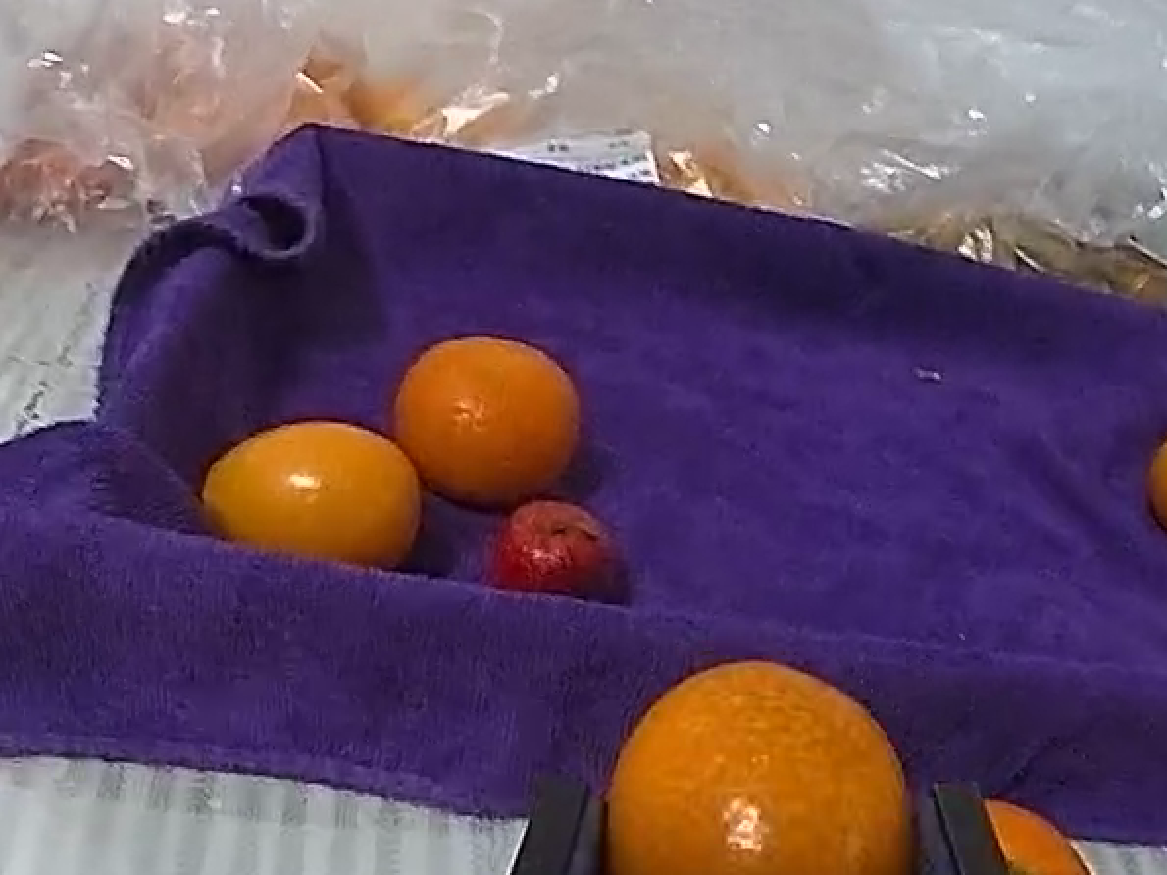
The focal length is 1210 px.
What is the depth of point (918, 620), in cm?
27.0
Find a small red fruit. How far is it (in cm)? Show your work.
Position in the image: (554, 548)
Endpoints: (494, 541), (617, 554)
Size in pixels = sqrt((617 - 494)**2 + (554 - 541)**2) = 124 px
True size ~ 2.4 cm
Distance from the camera = focal length * true size / size in pixels = 1210 * 2.4 / 124 = 23.4 cm
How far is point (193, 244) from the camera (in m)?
0.248
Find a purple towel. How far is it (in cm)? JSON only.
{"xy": [779, 407], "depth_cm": 33.6}
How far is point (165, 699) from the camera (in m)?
0.177
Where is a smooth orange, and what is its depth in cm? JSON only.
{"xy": [763, 838], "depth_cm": 10.7}
